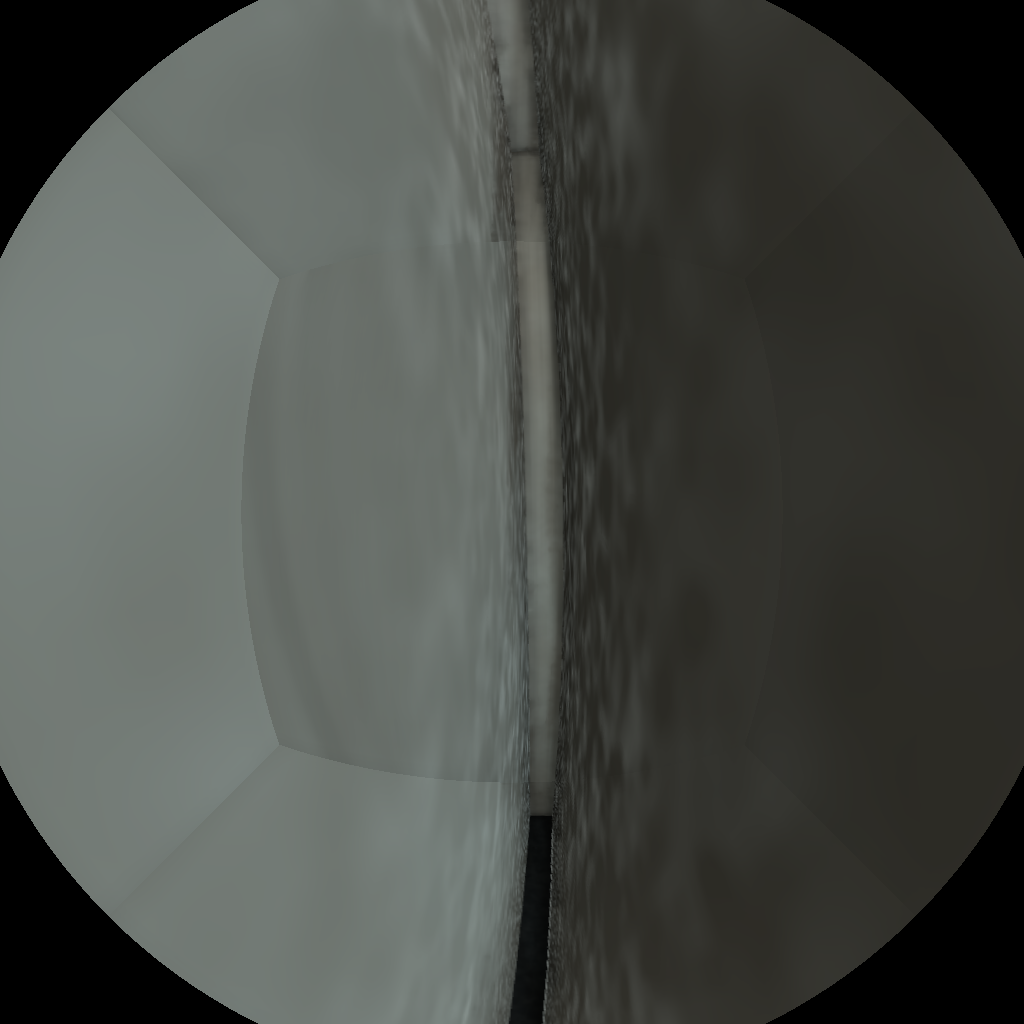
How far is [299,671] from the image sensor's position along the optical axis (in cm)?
5.5

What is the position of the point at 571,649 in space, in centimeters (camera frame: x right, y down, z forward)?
(11.4, 26.4, 61.9)

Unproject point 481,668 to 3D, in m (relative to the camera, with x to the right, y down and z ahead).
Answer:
(-0.024, 0.121, 0.247)

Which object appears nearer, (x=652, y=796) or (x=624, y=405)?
(x=652, y=796)

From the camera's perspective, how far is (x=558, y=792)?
80.2 centimetres

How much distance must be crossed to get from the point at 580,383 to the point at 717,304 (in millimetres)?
357

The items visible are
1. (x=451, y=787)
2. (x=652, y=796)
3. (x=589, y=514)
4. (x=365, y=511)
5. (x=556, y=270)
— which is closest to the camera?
(x=365, y=511)

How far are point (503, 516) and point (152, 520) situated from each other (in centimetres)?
38.8

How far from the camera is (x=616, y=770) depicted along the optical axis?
0.183 m

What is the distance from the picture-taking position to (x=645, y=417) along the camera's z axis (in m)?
0.156

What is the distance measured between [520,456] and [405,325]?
0.638 m

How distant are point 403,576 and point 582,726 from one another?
0.399m

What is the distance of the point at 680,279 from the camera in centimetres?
9.1

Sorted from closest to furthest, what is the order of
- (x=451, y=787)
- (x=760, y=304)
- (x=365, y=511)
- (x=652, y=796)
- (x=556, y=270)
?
(x=760, y=304), (x=365, y=511), (x=652, y=796), (x=451, y=787), (x=556, y=270)

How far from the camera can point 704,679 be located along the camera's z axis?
0.088m

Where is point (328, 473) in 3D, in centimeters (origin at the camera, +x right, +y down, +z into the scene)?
(-4.2, -0.9, 7.2)

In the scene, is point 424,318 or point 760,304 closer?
point 760,304

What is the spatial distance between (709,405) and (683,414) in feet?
0.069

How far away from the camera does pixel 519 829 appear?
56.7cm

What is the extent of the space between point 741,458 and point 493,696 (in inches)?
12.00

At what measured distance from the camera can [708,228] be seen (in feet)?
0.207

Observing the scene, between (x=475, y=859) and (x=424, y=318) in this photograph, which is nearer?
(x=424, y=318)

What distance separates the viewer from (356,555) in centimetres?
8.4
